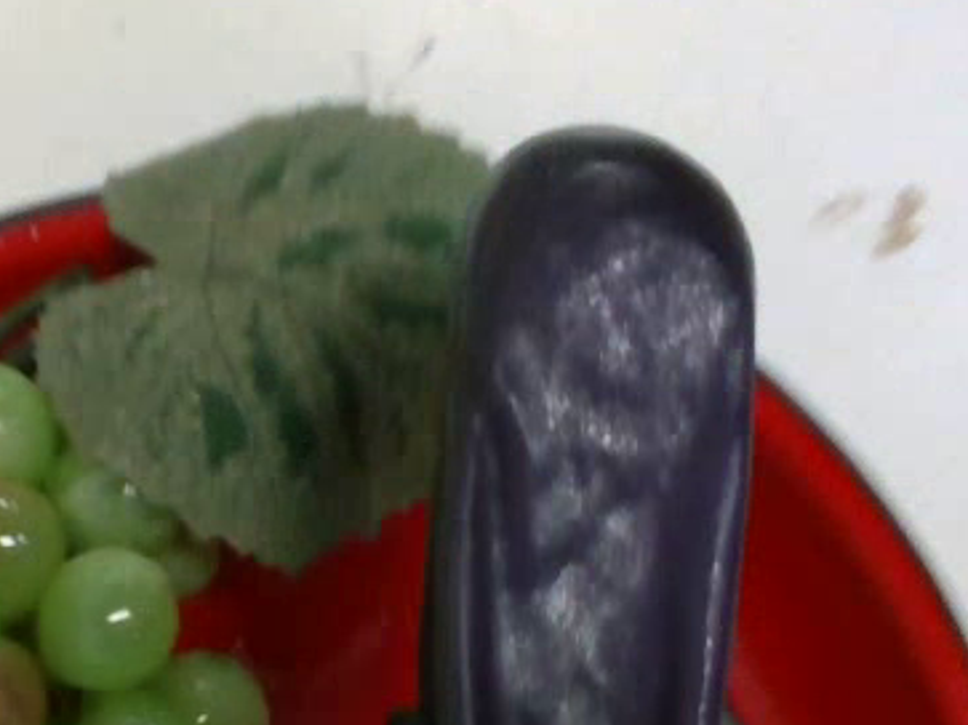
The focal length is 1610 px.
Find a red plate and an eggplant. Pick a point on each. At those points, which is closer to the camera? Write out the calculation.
Red plate: pixel (862, 697), depth ≈ 24.5 cm
Eggplant: pixel (590, 510), depth ≈ 16.7 cm
Compare the depths: 16.7 < 24.5
Closer: eggplant
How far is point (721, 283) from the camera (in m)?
0.168
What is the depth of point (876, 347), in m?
0.268
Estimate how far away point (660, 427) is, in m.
0.167
